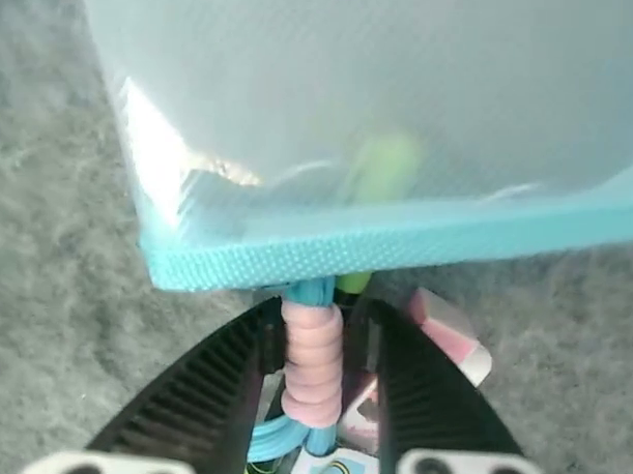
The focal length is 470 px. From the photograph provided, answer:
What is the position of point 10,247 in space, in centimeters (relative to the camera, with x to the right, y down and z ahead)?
(-8.4, 0.3, 13.0)

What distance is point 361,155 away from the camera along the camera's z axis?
11.4 cm

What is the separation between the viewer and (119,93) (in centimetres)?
11.2

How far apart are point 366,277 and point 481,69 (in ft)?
0.190

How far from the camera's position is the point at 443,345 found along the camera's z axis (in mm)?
121

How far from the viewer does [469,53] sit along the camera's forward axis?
0.108 metres

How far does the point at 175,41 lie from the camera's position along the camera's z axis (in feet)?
0.351

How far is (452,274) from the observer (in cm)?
13.0

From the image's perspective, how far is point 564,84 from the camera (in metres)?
0.110

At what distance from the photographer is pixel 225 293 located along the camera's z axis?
13.4cm

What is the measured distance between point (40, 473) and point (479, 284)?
10.8 cm

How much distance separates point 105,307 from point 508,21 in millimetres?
129

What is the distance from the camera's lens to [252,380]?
4.25 inches

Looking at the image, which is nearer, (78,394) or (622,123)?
(622,123)

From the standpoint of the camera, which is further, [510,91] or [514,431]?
[514,431]

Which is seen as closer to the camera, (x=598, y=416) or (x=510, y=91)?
(x=510, y=91)

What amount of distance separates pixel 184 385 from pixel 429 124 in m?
0.081

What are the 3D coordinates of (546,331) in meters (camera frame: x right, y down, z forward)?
(0.067, 0.028, 0.135)

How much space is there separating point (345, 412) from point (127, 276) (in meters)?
0.074

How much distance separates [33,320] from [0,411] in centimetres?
4.1

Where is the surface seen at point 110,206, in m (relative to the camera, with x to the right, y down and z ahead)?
(-0.054, -0.008, 0.125)
